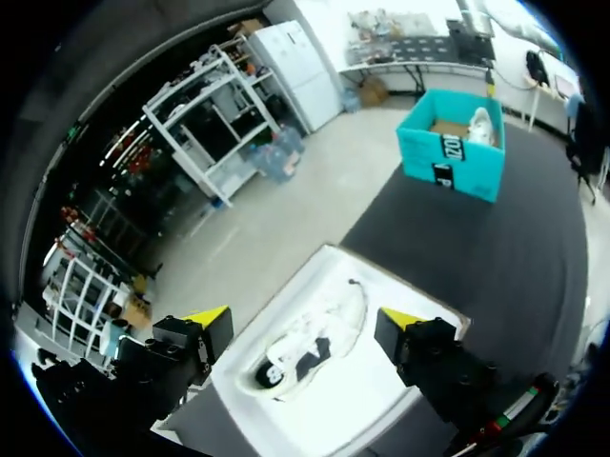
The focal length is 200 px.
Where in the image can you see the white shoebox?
(381, 405)

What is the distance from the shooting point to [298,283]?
0.366 metres

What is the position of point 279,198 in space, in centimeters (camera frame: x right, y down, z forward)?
(-27.6, -37.9, 213.7)

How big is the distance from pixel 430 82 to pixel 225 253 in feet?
12.361

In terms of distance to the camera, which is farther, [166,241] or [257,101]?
[166,241]

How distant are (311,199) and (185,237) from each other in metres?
2.103

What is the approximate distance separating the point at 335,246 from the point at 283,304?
0.478 feet

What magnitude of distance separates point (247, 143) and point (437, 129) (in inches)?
98.72

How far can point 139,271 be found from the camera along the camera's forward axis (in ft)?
7.574

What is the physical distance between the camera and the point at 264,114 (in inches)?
89.89

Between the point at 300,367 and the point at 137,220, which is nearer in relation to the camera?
the point at 300,367

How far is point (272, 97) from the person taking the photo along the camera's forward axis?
2.333m

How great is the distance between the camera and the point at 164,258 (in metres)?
2.695

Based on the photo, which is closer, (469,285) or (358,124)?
(469,285)

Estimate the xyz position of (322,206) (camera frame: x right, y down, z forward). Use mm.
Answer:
(153, -245, 1777)

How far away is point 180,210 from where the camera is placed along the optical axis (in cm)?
354.4

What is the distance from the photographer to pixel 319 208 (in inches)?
69.93

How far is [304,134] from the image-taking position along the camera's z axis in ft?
9.501
